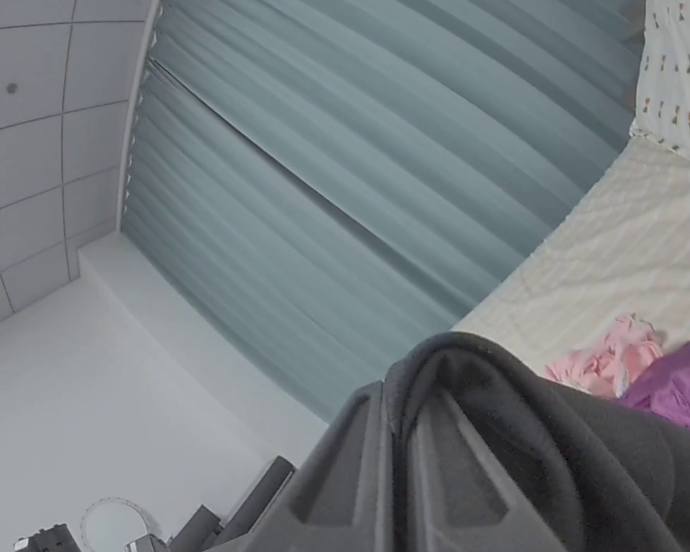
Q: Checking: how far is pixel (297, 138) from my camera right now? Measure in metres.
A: 1.82
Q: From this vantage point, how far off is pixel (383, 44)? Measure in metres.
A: 1.37
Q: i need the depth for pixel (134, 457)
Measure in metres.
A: 2.55
